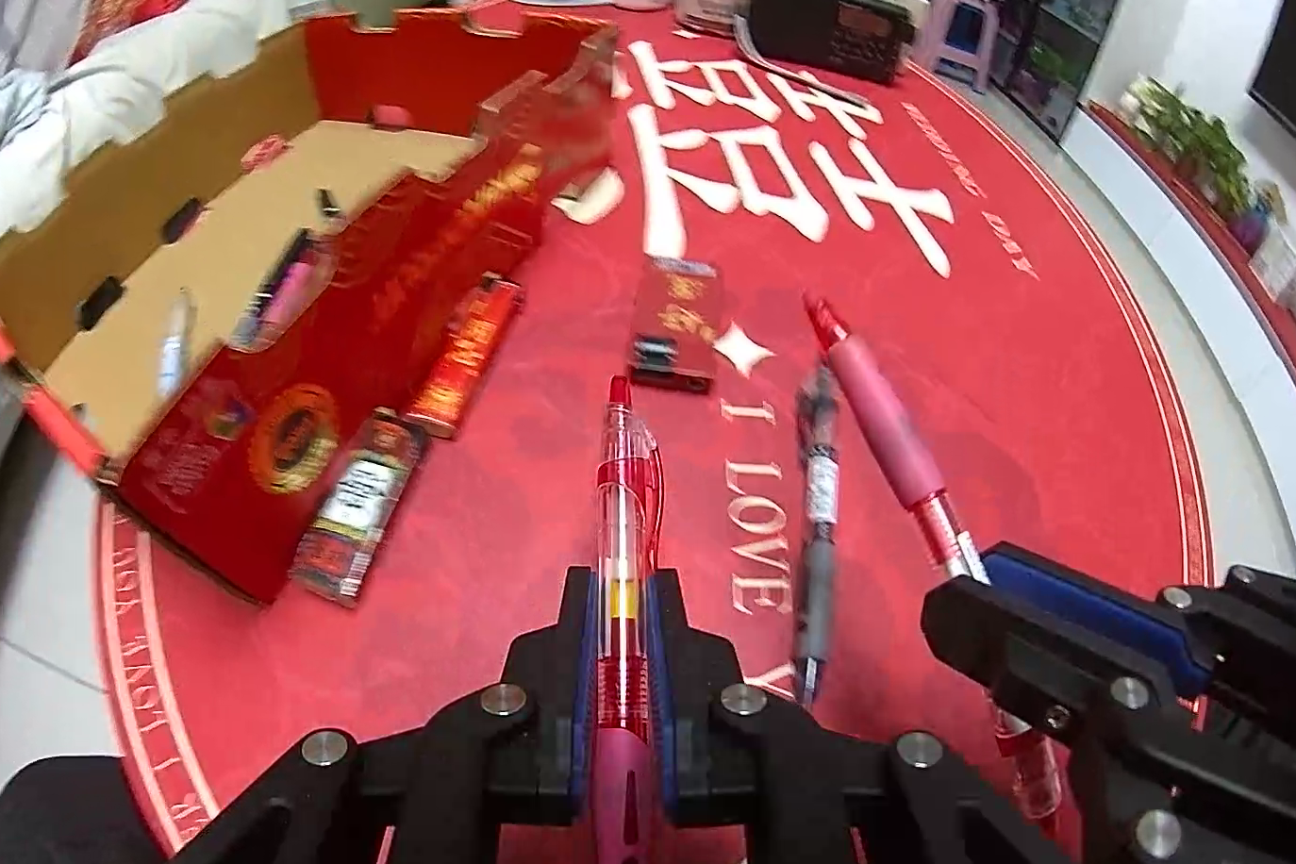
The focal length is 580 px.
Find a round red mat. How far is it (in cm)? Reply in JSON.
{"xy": [1058, 403], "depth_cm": 23.2}
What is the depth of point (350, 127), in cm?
33.7
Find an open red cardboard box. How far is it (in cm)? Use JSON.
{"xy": [275, 271], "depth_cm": 23.5}
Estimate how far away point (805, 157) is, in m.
0.335
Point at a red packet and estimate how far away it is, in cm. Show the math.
Position in the image: (678, 332)
Opposite edges: (633, 316), (722, 331)
Apparent size = sqrt((722 - 633)^2 + (331 - 316)^2) = 90 px
True size: about 3.6 cm
Depth = focal length * true size / apparent size = 580 * 3.6 / 90 = 23.2 cm
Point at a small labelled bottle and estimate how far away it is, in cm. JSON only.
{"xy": [365, 502], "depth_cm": 17.7}
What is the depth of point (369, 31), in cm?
27.7
